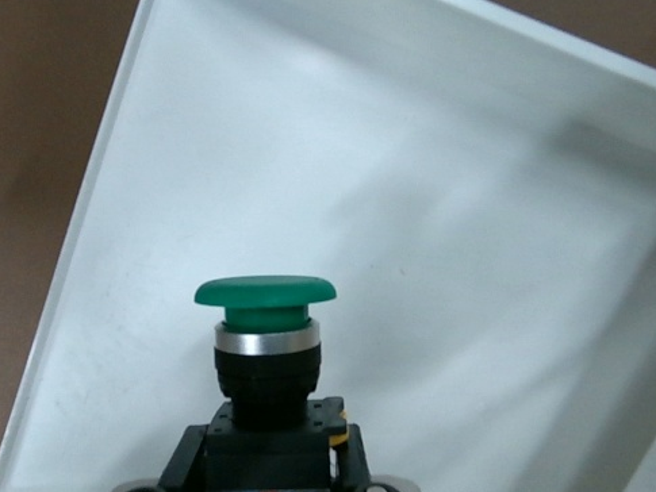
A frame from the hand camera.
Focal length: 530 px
Q: Find the distance between the surface at (336, 212) and the surface at (551, 406). Round it.
A: 13 centimeters
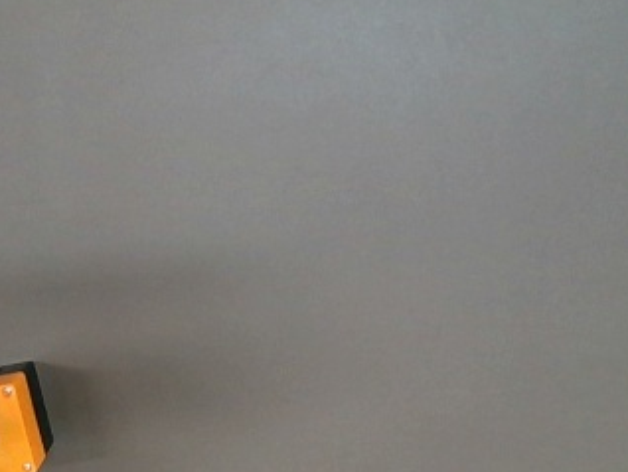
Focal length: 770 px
Q: Find the distance between the surface at (172, 417) and the surface at (522, 133). Round it.
A: 38 centimeters
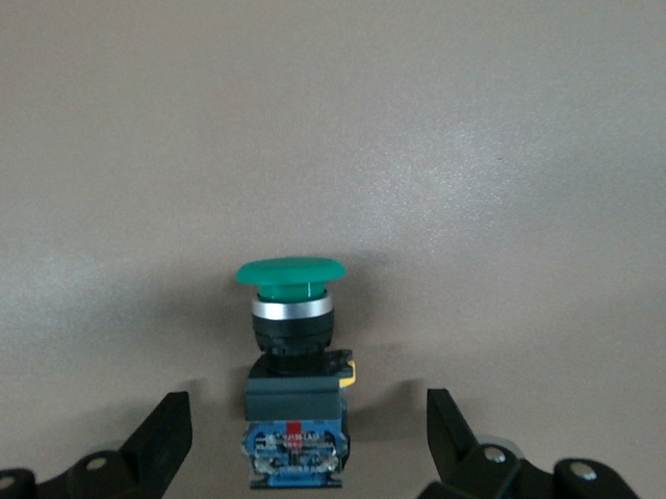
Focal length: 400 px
Q: Find the distance between the surface at (460, 258) and the surface at (642, 315). Round it.
A: 8 centimeters
